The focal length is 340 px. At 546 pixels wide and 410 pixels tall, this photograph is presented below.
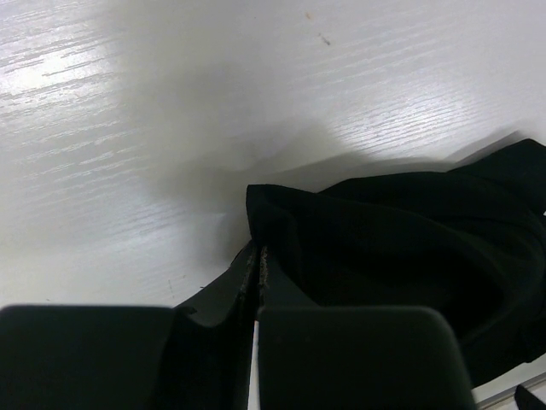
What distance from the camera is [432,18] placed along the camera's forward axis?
0.140 metres

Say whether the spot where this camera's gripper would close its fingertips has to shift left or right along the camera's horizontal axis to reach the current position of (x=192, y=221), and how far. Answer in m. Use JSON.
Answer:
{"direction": "left", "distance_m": 0.032}

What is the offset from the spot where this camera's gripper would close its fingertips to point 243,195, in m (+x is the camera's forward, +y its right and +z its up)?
(0.010, -0.008, 0.023)

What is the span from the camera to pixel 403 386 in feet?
0.097

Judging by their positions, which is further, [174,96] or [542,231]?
[542,231]

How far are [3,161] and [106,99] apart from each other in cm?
4.5

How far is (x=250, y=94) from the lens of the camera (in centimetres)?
13.6

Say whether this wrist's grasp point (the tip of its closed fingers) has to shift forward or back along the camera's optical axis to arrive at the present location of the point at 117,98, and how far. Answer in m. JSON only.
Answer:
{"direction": "back", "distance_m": 0.026}

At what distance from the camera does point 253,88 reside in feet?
0.444

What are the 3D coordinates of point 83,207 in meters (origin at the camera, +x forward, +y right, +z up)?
(0.141, -0.080, 0.000)

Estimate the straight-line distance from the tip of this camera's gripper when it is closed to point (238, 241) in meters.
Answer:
0.025

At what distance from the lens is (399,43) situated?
0.142 meters

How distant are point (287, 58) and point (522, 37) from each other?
0.380 feet

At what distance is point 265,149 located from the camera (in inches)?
5.93

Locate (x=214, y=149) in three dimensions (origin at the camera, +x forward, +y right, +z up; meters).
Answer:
(0.144, -0.025, 0.025)

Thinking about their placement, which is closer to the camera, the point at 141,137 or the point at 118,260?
the point at 141,137

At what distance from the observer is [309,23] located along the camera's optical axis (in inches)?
5.07

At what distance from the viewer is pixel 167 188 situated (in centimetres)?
14.7

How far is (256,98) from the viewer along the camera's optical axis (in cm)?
13.8

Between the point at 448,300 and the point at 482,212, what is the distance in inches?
2.21

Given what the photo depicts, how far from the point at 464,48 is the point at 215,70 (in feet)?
0.373

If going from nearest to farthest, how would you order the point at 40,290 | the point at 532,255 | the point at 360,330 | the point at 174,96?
the point at 360,330 < the point at 174,96 < the point at 40,290 < the point at 532,255

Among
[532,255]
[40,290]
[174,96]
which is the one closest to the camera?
[174,96]

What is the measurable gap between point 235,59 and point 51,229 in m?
0.105

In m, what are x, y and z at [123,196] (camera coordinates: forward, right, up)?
(0.143, -0.064, 0.005)

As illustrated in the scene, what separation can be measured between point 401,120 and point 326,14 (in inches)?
2.44

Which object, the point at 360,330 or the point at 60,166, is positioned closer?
the point at 360,330
